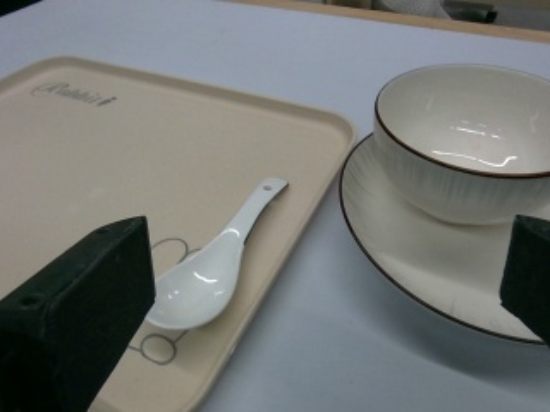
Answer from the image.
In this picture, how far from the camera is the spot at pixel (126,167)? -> ~11.8 in.
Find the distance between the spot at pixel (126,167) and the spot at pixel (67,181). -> ~1.7 in.
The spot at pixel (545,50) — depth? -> ~15.2 in.
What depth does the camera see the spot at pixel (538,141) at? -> ~8.2 in.
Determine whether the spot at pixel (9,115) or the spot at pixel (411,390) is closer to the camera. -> The spot at pixel (411,390).
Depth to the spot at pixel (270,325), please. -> ~7.8 in.
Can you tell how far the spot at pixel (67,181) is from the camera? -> ~11.6 in.
